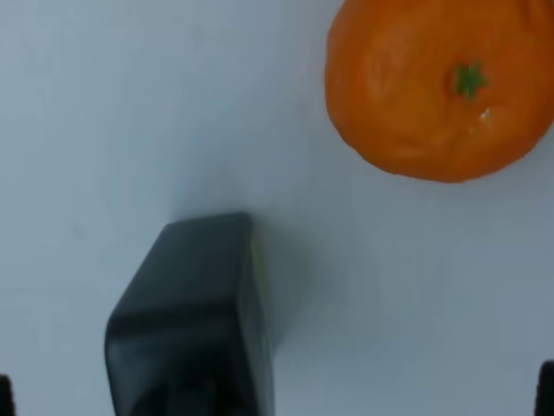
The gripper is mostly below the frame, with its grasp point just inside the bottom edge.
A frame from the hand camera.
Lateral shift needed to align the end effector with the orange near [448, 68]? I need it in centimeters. 5.1 cm right
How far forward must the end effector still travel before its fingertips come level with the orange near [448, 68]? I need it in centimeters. Roughly 9.6 cm
